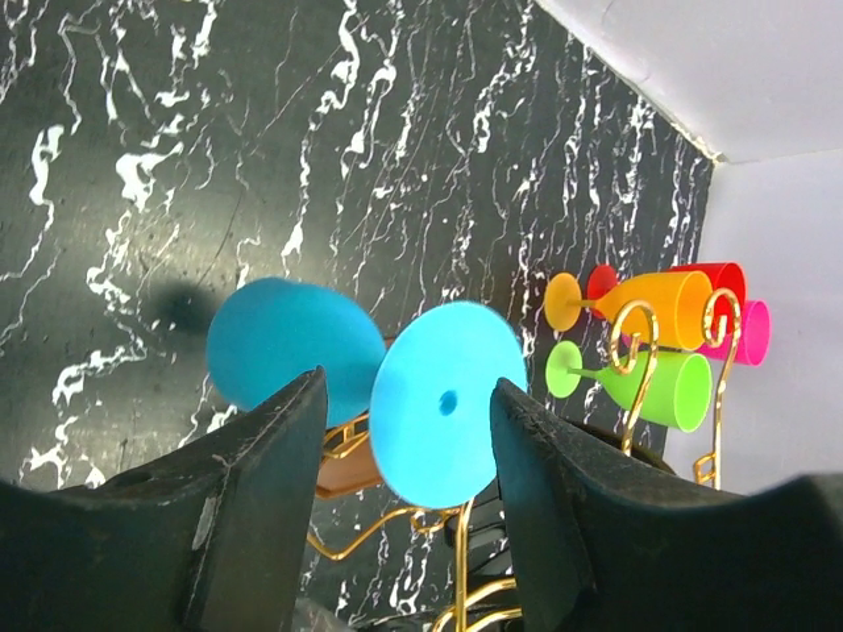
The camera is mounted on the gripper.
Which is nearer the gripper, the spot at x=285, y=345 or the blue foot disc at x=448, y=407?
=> The blue foot disc
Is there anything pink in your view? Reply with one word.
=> Yes
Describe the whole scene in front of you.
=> My dark gripper fingers are around the round base of a blue stemmed cup, above a gold-coloured wire rack. More stemmed cups in orange, red, green and pink lie to the right, near a white wall. Behind everything is a dark surface with white marble-like veins.
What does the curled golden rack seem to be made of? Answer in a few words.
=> Gold-coloured metal wire
